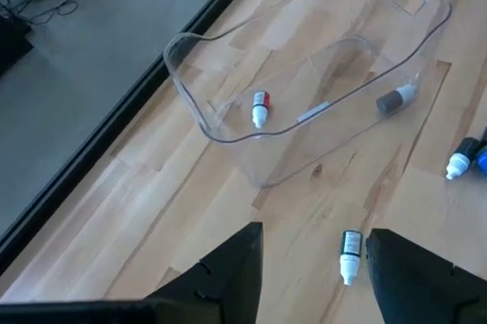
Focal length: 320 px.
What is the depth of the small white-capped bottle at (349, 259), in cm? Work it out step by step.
Physical size ≈ 4.8 cm
Opposite edges: (347, 284), (352, 231)
Apparent size = √((352 - 347)² + (284 - 231)²) = 53 px
Depth = focal length × physical size / apparent size = 320 × 4.8 / 53 = 29.0 cm
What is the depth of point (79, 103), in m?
1.87
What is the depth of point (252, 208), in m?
0.35
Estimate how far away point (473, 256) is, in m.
0.29
